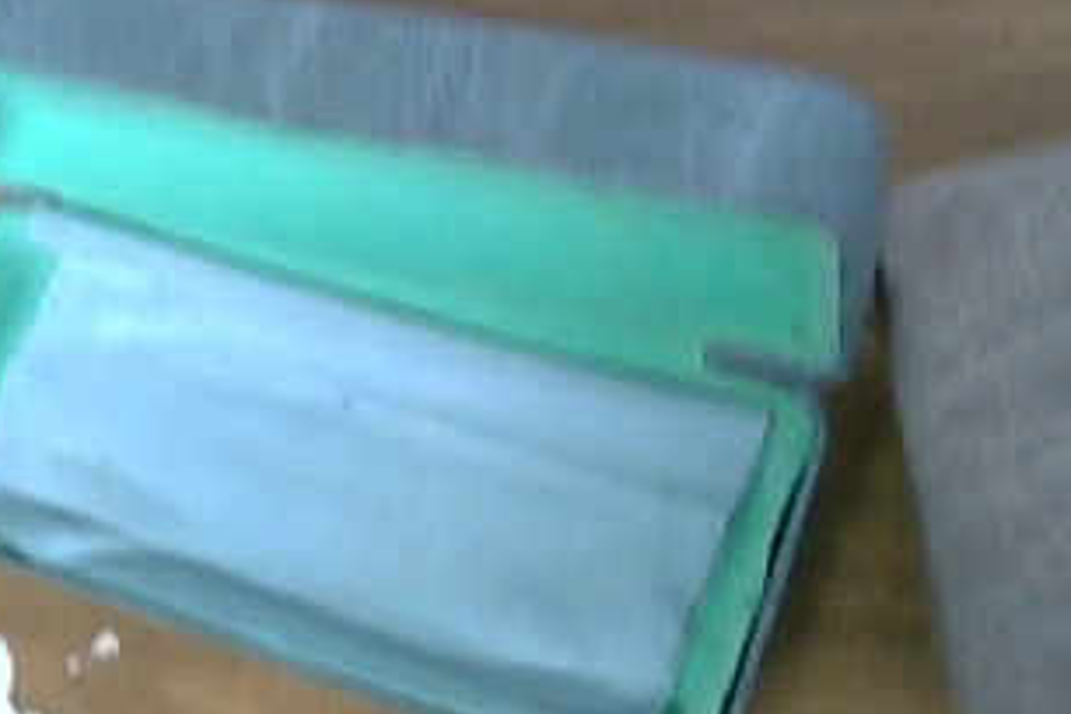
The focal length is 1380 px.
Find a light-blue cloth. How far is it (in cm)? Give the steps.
Position in the image: (470, 523)
Endpoints: (303, 656), (399, 319)
Size in pixels = √((399 - 303)² + (656 - 319)²) = 350 px
Physical size ≈ 6.0 cm
Distance = focal length · physical size / size in pixels = 1380 · 6.0 / 350 = 23.7 cm
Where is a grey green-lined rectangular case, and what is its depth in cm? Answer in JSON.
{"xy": [393, 348], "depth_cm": 23.6}
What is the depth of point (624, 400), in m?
0.221
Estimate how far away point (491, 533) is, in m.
0.226
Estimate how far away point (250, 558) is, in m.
0.239
